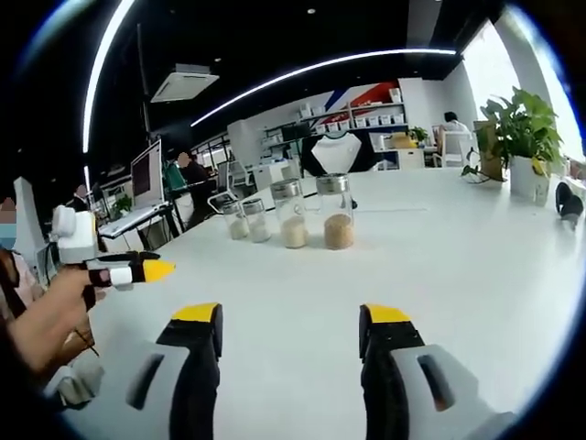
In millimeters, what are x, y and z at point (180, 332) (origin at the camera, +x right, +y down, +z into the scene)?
(-50, 51, 67)

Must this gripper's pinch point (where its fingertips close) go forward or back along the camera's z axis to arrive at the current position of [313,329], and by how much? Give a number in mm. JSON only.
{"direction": "forward", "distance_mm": 56}

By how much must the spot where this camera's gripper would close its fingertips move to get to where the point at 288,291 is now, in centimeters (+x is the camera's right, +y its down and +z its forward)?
(-1.3, 4.5, 12.7)

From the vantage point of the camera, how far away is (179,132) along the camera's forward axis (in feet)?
5.446

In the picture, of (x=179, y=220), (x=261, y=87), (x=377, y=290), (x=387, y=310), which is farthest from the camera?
(x=261, y=87)

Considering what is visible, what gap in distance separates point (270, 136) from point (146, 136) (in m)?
5.470

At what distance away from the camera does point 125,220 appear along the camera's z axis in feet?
1.788

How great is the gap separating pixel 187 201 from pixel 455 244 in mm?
2238

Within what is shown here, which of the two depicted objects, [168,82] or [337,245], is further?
[168,82]

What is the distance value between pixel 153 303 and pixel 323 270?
1.015 ft

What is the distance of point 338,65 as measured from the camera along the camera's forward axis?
3.431m

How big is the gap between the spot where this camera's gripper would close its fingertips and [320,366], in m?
0.082

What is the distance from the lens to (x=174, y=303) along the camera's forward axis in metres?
0.259

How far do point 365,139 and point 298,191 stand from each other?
3.115ft

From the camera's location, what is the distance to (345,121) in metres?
4.460

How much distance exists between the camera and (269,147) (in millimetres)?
5751

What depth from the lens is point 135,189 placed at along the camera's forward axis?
707mm

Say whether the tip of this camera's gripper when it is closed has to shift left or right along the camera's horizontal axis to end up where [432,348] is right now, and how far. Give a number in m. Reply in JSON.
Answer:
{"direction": "right", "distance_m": 0.046}

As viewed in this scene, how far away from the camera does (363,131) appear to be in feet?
3.496

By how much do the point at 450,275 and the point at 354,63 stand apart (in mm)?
5065

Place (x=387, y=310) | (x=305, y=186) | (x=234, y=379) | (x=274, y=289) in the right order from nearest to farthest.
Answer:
(x=387, y=310)
(x=234, y=379)
(x=274, y=289)
(x=305, y=186)

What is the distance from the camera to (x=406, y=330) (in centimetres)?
6.7

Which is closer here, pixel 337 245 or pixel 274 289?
pixel 274 289

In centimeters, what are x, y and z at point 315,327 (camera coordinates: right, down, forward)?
(2.7, 11.8, 18.6)

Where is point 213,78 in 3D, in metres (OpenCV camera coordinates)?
(-1.271, -2.342, 2.391)

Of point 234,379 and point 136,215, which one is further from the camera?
point 136,215

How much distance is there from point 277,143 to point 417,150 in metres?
4.213
